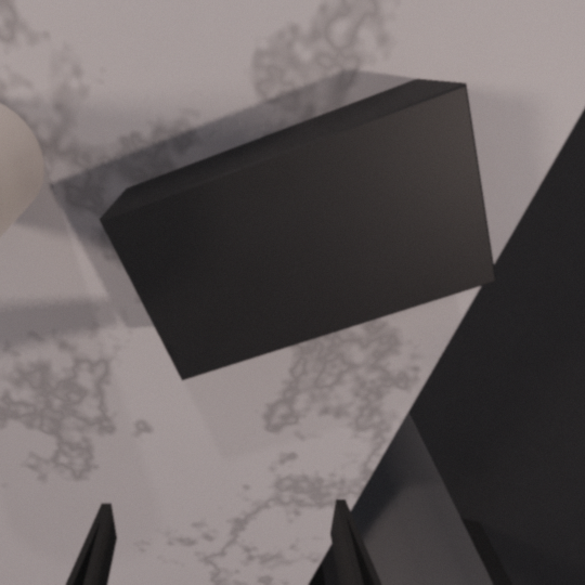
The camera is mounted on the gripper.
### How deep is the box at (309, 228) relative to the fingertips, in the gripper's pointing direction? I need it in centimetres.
7.8 centimetres or so.

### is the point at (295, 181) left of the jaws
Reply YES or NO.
NO

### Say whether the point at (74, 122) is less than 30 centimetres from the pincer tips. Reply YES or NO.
YES

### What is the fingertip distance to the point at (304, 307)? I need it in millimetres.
Estimated at 84 millimetres.

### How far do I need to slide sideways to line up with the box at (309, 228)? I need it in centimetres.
Estimate: 3.0 centimetres right.

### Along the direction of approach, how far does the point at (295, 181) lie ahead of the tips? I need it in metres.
Approximately 0.079 metres.

